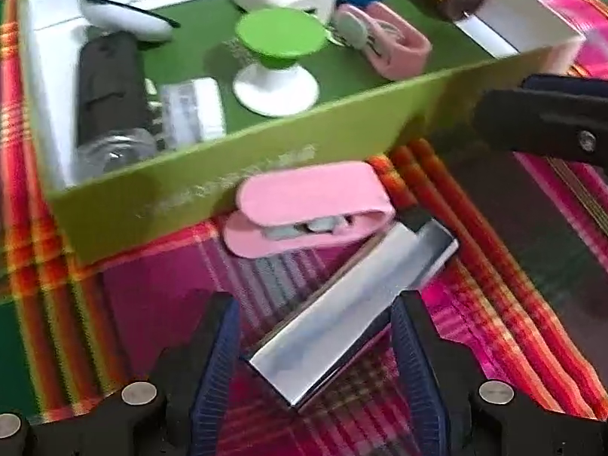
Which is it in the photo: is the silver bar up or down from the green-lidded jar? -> down
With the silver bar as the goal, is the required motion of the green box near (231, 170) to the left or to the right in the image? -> right
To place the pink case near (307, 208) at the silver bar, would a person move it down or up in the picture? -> down
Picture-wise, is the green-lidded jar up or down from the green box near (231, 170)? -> up
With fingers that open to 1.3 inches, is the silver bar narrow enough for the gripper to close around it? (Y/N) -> Y
